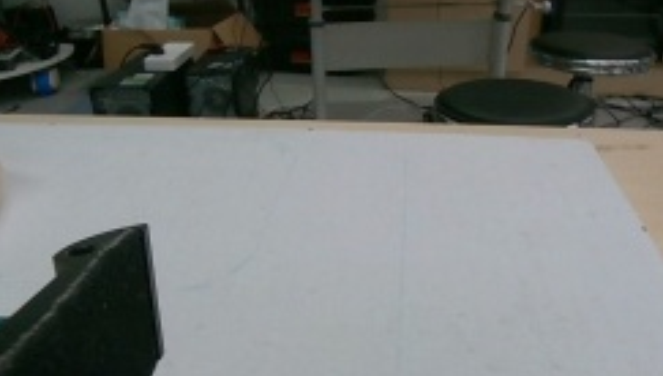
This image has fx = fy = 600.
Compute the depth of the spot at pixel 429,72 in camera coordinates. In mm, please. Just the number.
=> 2656
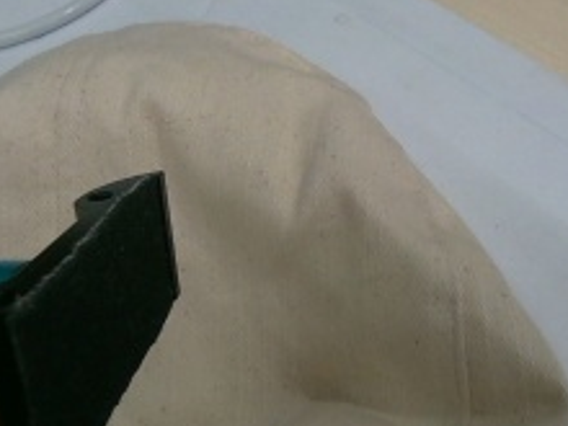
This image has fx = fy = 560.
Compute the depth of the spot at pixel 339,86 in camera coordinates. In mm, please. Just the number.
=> 153
